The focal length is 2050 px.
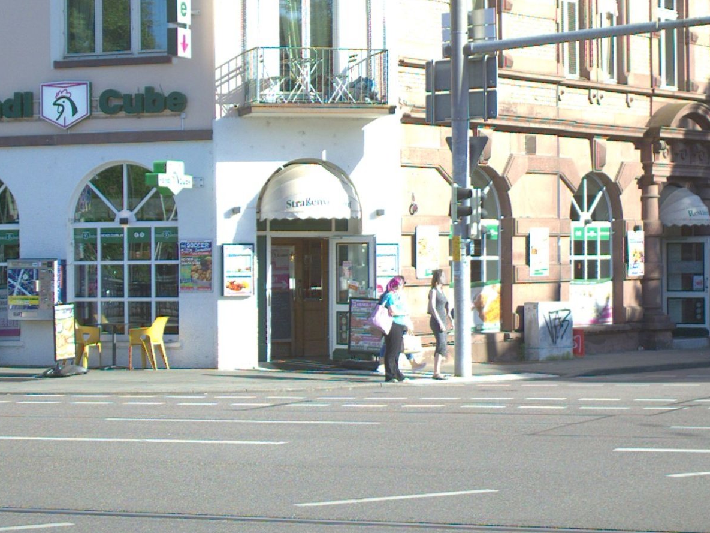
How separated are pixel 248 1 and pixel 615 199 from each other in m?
10.3

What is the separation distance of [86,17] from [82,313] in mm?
5610

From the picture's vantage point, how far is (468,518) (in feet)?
38.9

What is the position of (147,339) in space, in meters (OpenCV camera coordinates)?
(-3.47, 1.20, 34.19)

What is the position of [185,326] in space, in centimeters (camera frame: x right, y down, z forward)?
(-313, 109, 3781)

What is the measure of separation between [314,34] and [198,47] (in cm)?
228

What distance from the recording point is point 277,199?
3350 centimetres

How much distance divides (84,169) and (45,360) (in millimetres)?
3307

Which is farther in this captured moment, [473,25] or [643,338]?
[643,338]

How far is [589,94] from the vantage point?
129 ft

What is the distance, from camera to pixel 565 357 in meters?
37.2

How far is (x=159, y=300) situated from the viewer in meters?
34.2

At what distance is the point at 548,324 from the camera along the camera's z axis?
37.3m

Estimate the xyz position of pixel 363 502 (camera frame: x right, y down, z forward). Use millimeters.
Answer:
(55, 1439, 12601)

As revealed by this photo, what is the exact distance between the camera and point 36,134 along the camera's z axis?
3487cm

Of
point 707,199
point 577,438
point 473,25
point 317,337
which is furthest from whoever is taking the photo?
point 707,199

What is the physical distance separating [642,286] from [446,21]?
8.33 meters

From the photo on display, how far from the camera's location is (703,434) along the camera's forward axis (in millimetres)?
18361

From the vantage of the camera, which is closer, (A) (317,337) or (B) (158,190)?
(A) (317,337)

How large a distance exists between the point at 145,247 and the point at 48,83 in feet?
10.8

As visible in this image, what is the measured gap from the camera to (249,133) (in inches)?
1314

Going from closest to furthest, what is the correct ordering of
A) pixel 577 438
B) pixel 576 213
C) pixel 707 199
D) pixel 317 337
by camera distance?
pixel 577 438
pixel 317 337
pixel 576 213
pixel 707 199

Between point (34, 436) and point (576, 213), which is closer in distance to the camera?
point (34, 436)
